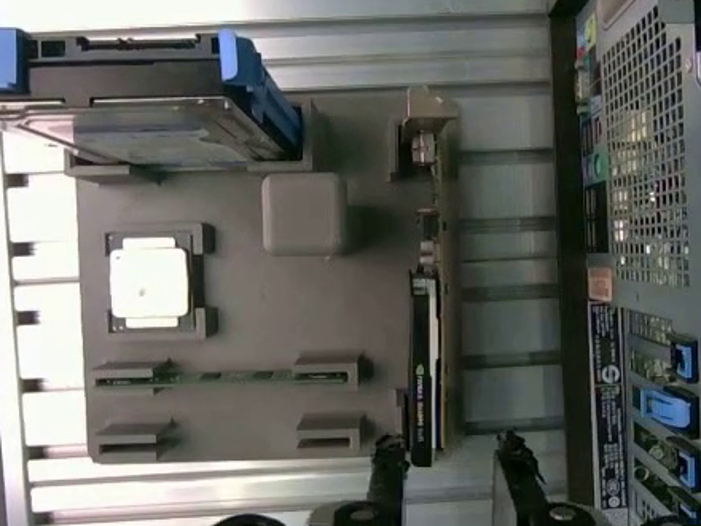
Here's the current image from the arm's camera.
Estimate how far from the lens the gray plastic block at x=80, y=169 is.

31.7 centimeters

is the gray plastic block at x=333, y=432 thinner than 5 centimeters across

yes

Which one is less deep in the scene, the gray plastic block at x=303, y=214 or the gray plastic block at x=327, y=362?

the gray plastic block at x=303, y=214

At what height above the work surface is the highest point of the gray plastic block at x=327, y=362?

3.1 centimeters

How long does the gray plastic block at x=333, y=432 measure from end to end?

3.6 centimeters

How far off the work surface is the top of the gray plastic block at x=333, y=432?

3.1 centimeters

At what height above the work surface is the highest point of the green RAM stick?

3.4 centimeters

